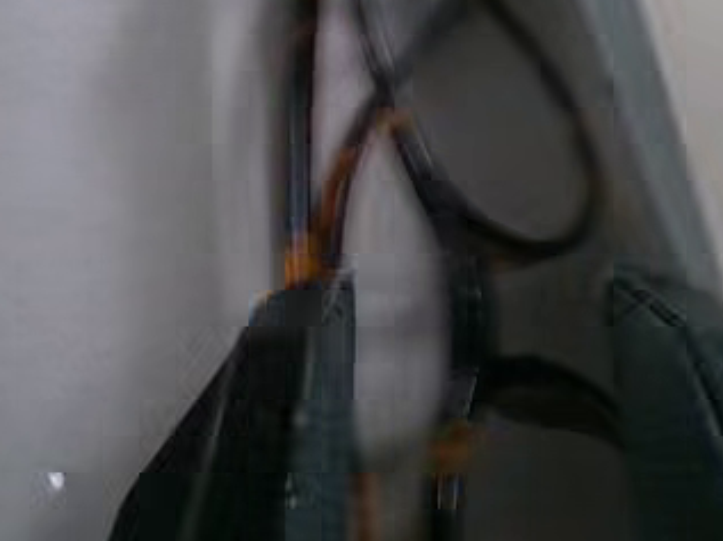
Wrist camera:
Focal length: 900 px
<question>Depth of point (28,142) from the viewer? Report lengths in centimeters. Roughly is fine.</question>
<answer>12 cm</answer>
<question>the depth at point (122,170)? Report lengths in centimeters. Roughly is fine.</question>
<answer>12 cm</answer>
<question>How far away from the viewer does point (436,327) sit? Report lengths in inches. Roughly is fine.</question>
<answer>5 in</answer>
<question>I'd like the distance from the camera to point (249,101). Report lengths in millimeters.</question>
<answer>127 mm</answer>
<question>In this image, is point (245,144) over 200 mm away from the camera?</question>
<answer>No</answer>
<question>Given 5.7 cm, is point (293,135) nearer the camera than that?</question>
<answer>No</answer>
